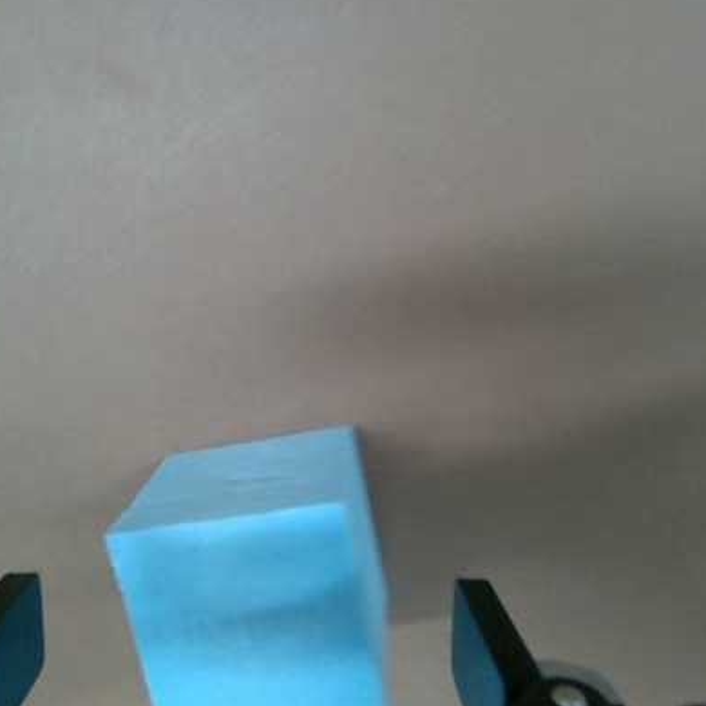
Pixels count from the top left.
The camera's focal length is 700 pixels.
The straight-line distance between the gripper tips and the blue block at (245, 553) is 1.9 cm.
